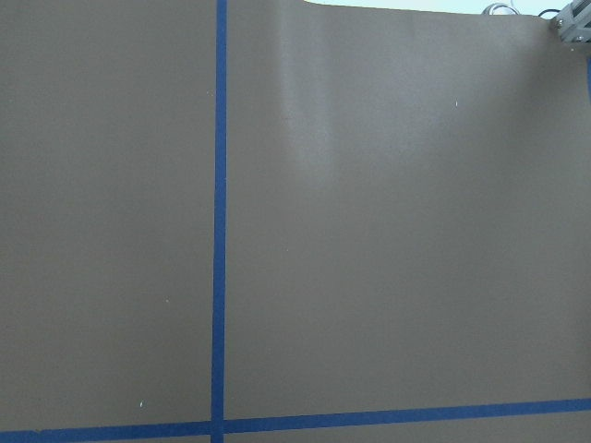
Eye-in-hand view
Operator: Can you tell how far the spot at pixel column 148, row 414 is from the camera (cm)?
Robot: Approximately 33.8 centimetres.
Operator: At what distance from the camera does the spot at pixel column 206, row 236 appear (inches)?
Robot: 14.8 inches.
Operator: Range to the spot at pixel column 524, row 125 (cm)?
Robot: Estimated at 44.3 centimetres.
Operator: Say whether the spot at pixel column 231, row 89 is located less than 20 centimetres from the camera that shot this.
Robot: No
